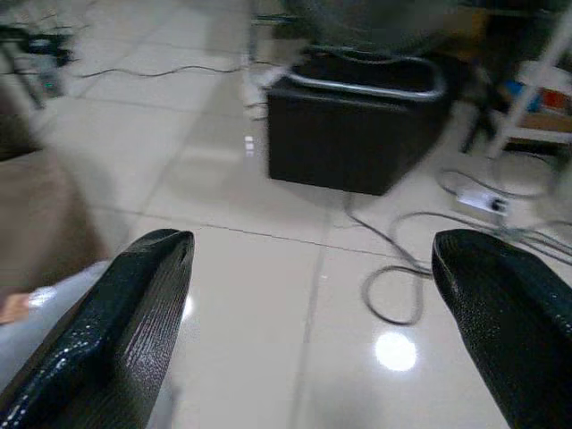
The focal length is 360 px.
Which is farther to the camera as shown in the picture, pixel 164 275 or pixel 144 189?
pixel 144 189

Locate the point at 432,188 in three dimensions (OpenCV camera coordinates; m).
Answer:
(0.441, -0.075, 1.092)

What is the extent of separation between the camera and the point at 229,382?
2.456 ft

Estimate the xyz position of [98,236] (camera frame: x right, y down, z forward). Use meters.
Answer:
(-0.397, 0.049, 0.771)

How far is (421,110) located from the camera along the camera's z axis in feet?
2.89

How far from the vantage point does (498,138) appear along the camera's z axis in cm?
112.7

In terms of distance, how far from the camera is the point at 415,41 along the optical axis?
836mm

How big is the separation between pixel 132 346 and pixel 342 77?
36.74 inches

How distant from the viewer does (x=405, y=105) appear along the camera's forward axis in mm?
866

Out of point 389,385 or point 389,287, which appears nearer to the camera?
point 389,385

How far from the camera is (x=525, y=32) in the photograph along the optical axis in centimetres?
94.0

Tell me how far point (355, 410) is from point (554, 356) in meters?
0.76

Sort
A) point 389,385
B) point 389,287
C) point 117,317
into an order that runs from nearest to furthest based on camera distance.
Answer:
point 117,317 < point 389,385 < point 389,287

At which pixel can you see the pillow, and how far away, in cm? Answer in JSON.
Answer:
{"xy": [35, 326], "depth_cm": 45.2}

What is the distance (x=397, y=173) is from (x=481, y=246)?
38.93 inches

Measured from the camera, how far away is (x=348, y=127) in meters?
0.92

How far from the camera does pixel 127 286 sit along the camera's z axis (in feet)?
0.22

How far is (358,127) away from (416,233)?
0.33 m
